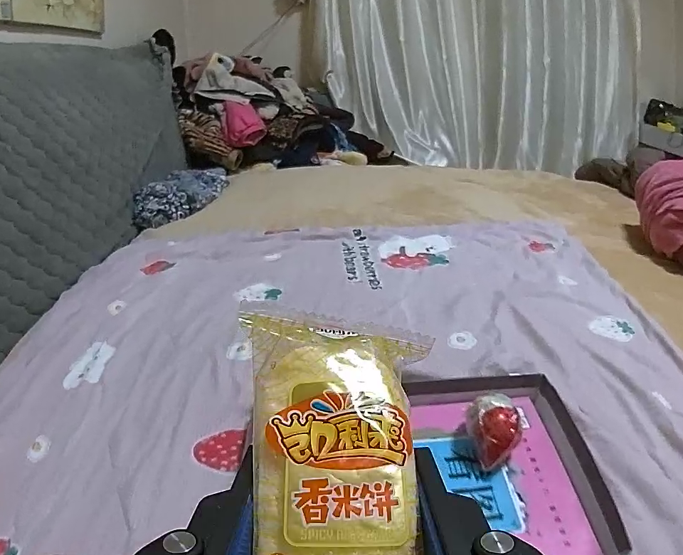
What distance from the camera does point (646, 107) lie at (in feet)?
8.029

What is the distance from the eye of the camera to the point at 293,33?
234.9cm

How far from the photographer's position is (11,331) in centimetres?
61.5

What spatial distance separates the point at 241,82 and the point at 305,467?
6.550ft

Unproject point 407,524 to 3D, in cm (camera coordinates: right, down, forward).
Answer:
(1.5, 5.5, 8.6)

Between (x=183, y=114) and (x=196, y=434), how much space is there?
160.4 centimetres

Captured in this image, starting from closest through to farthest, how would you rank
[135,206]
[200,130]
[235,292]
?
[235,292], [135,206], [200,130]

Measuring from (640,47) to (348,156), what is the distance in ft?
7.844

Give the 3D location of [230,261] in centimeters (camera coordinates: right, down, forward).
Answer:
(-20.0, -3.2, 78.1)

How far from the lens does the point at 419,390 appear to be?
0.438m

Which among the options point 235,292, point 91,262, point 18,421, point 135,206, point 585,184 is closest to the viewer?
point 18,421

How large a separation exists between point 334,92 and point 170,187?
145.0cm

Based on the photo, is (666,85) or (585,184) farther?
(666,85)

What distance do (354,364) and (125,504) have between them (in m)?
0.338

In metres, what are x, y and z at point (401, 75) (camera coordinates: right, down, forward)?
(0.335, -1.166, 2.321)

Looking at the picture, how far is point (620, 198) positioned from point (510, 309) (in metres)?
1.080

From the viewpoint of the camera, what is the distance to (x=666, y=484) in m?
0.301

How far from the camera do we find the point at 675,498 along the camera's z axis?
11.16 inches

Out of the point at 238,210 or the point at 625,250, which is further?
the point at 238,210

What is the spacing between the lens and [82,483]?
339mm

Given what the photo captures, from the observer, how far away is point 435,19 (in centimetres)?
220.5

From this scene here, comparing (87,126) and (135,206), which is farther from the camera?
(135,206)

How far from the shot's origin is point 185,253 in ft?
2.735
